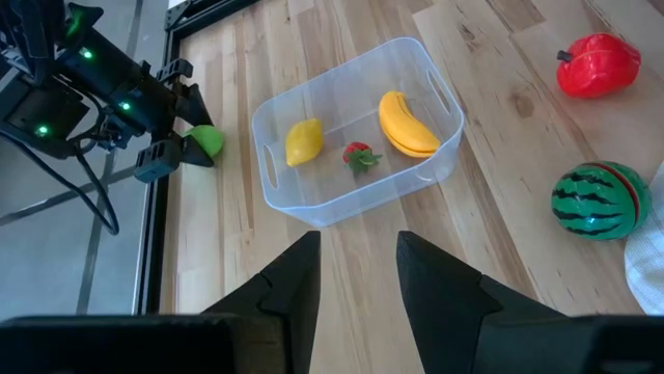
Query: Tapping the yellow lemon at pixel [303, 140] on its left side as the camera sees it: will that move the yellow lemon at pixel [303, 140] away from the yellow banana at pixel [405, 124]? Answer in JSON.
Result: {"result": "no"}
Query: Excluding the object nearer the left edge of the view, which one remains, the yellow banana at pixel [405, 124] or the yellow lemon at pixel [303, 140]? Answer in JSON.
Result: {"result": "the yellow banana"}
